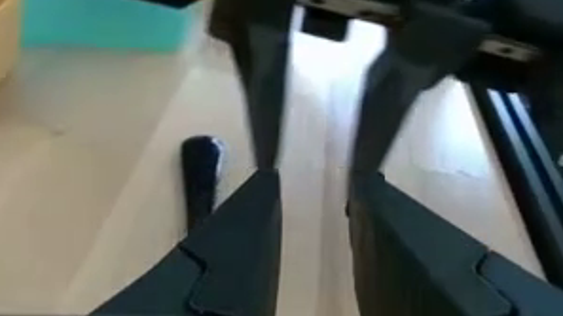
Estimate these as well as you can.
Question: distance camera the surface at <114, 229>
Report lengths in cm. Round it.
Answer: 27 cm.

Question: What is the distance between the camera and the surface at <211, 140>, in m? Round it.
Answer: 0.33 m.

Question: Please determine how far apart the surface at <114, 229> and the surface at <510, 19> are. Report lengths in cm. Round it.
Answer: 18 cm.

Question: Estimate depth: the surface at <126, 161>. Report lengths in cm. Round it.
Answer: 31 cm.

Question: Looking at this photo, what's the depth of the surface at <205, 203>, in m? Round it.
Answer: 0.29 m.

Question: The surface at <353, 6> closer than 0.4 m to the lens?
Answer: Yes.

